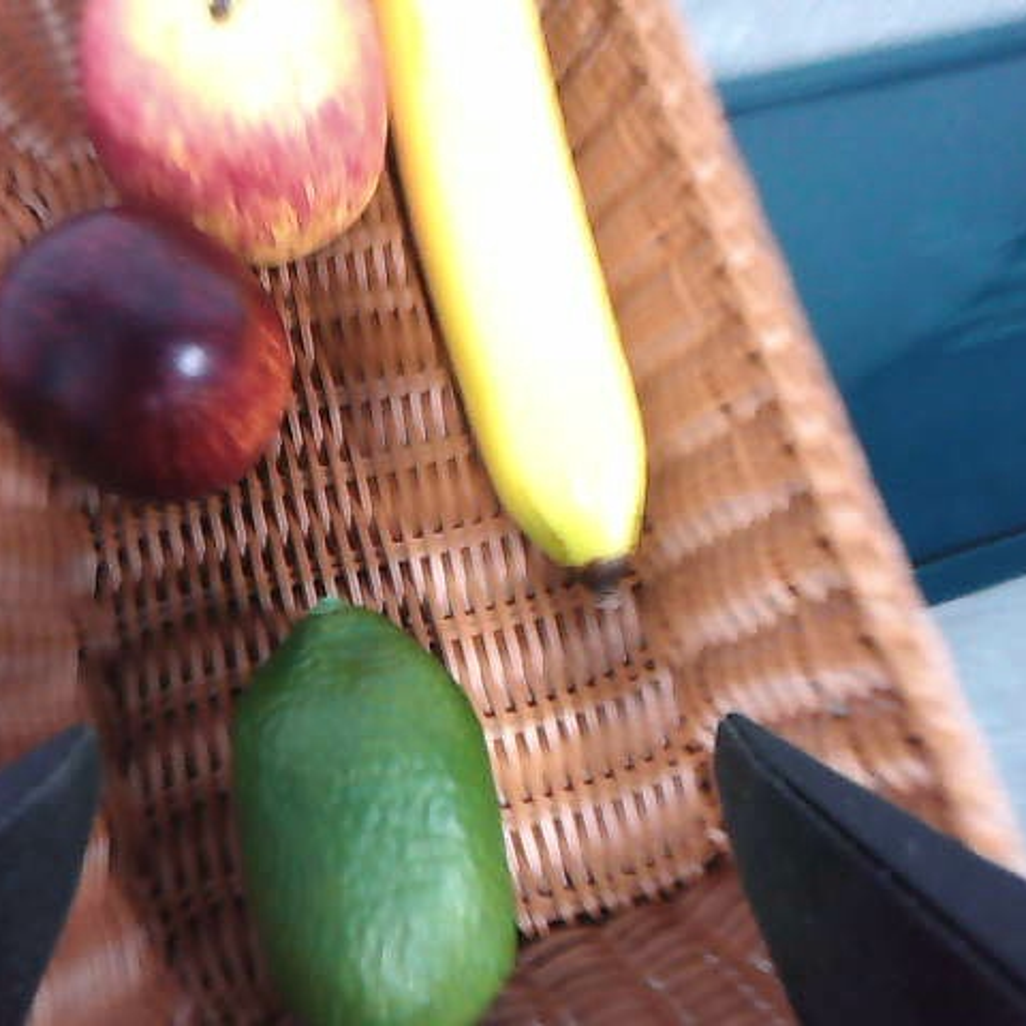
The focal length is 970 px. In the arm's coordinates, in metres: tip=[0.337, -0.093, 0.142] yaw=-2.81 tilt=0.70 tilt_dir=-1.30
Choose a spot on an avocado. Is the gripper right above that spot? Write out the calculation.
Avocado: at (368, 826)
Spot straight below the gripper: (403, 782)
Error right in the picture: about -0.007 m
Error up in the picture: about -0.008 m
Picture right, in the arm's axes = (cos(yaw), sin(yaw)) = (cos(-2.81), sin(-2.81)) = (-0.946, -0.326)
Picture up, in the arm's axes = (-sin(yaw), cos(yaw)) = (0.326, -0.946)
Move = error right * picture right + error up * picture up = -0.007 * (-0.946, -0.326) + (-0.008) * (0.326, -0.946) = (0.004, 0.010) m
Target = tip + move = (0.337, -0.093) + (0.004, 0.010) = (0.341, -0.083) m
Distance to move = sqrt(0.004^2 + 0.010^2) = 0.011 m
Lined up (within 0.02 m)? 0.011 < 0.02, so yes
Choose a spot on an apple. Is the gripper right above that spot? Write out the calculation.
Apple: at (234, 105)
Spot straight below the gripper: (403, 782)
Error right in the picture: about -0.036 m
Error up in the picture: about 0.135 m
Picture right, in the arm's axes = (cos(yaw), sin(yaw)) = (cos(-2.81), sin(-2.81)) = (-0.946, -0.326)
Picture up, in the arm's axes = (-sin(yaw), cos(yaw)) = (0.326, -0.946)
Move = error right * picture right + error up * picture up = -0.036 * (-0.946, -0.326) + 0.135 * (0.326, -0.946) = (0.078, -0.116) m
Target = tip + move = (0.337, -0.093) + (0.078, -0.116) = (0.415, -0.209) m
Distance to move = sqrt(0.078^2 + (-0.116)^2) = 0.140 m
Lined up (within 0.02 m)? 0.140 >= 0.02, so no
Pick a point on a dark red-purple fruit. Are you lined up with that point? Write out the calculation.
Dark red-purple fruit: at (140, 349)
Spot straight below the gripper: (403, 782)
Error right in the picture: about -0.051 m
Error up in the picture: about 0.081 m
Picture right, in the arm's axes = (cos(yaw), sin(yaw)) = (cos(-2.81), sin(-2.81)) = (-0.946, -0.326)
Picture up, in the arm's axes = (-sin(yaw), cos(yaw)) = (0.326, -0.946)
Move = error right * picture right + error up * picture up = -0.051 * (-0.946, -0.326) + 0.081 * (0.326, -0.946) = (0.075, -0.060) m
Target = tip + move = (0.337, -0.093) + (0.075, -0.060) = (0.412, -0.153) m
Distance to move = sqrt(0.075^2 + (-0.060)^2) = 0.096 m
Lined up (within 0.02 m)? 0.096 >= 0.02, so no
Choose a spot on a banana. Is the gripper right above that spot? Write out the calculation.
Banana: at (522, 276)
Spot straight below the gripper: (403, 782)
Error right in the picture: about 0.028 m
Error up in the picture: about 0.111 m
Picture right, in the arm's axes = (cos(yaw), sin(yaw)) = (cos(-2.81), sin(-2.81)) = (-0.946, -0.326)
Picture up, in the arm's axes = (-sin(yaw), cos(yaw)) = (0.326, -0.946)
Move = error right * picture right + error up * picture up = 0.028 * (-0.946, -0.326) + 0.111 * (0.326, -0.946) = (0.010, -0.114) m
Target = tip + move = (0.337, -0.093) + (0.010, -0.114) = (0.347, -0.207) m
Distance to move = sqrt(0.010^2 + (-0.114)^2) = 0.114 m
Lined up (within 0.02 m)? 0.114 >= 0.02, so no
